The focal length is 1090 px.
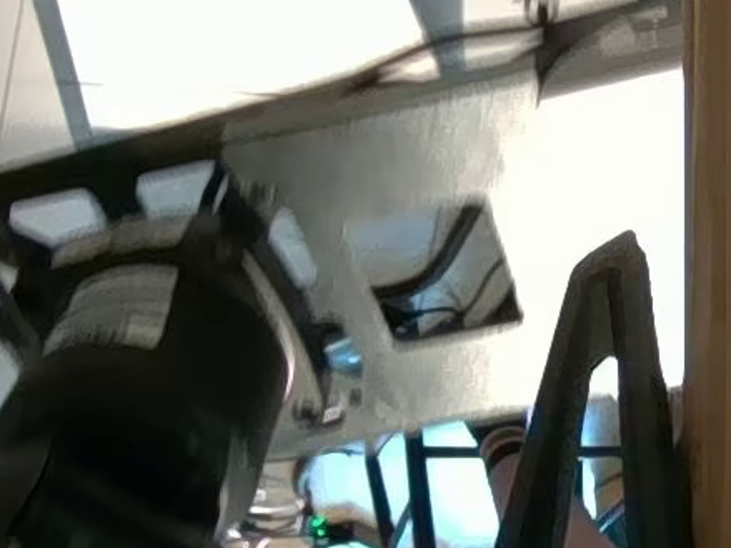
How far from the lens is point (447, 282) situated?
0.413 m

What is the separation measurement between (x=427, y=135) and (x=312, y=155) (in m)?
0.042

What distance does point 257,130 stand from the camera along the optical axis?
392 mm

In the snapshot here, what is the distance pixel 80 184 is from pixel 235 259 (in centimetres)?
6.3

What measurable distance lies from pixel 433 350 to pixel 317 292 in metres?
0.049

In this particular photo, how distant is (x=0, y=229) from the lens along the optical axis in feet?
1.409

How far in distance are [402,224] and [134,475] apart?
0.128 metres

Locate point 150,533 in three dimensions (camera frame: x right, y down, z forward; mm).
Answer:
(-62, 77, 336)

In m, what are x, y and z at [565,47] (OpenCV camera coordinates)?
(0.066, -0.075, 0.357)

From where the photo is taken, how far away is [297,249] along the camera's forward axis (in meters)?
0.410

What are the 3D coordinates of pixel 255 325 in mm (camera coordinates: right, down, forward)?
(-36, 18, 393)

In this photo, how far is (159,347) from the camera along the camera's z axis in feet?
1.193

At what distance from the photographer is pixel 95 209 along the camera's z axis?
41.8 cm

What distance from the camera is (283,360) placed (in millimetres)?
407

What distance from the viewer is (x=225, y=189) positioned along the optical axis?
15.83 inches

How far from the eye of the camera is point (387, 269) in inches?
16.35
